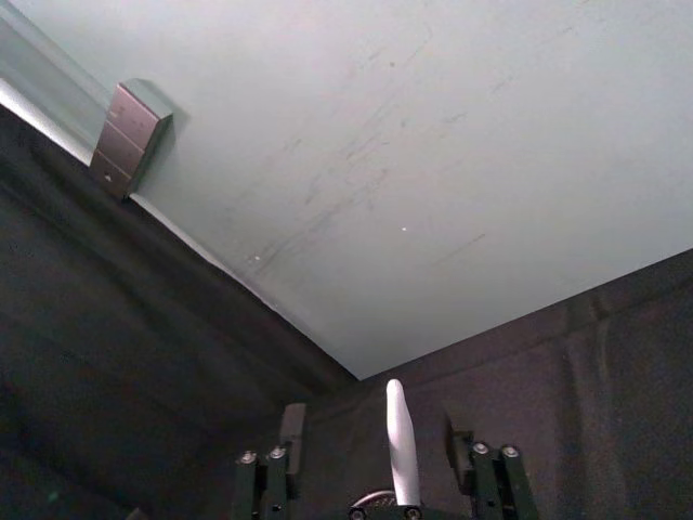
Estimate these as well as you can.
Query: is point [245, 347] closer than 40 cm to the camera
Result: no
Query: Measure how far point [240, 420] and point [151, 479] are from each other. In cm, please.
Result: 21.1 cm
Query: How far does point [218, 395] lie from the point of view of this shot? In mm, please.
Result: 973 mm
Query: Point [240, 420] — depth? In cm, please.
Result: 98.8 cm
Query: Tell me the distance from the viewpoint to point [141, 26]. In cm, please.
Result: 68.7 cm
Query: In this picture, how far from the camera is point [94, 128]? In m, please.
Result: 0.857 m
